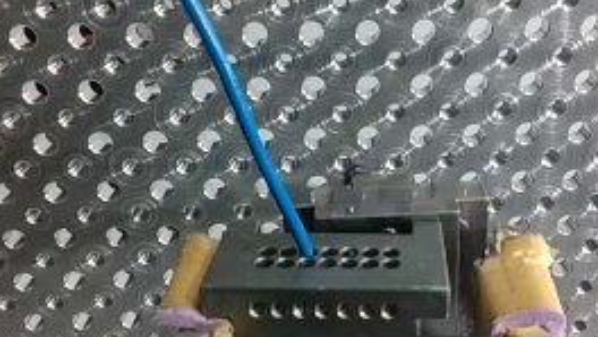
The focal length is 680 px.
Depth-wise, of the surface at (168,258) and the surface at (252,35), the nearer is the surface at (252,35).
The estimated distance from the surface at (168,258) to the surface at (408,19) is 135 mm.
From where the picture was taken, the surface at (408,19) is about 236 mm away.
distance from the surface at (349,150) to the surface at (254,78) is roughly 45 mm
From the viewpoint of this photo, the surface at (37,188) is 271 mm away.
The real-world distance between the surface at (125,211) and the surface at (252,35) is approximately 88 mm.
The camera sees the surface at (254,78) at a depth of 248 mm.
